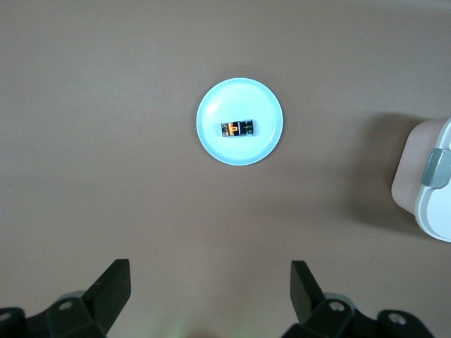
What distance is the light blue plate seen at (x=234, y=100) from the camera at?

594 mm

Can I get the width of the light blue plate seen at (x=234, y=100)?

186 mm

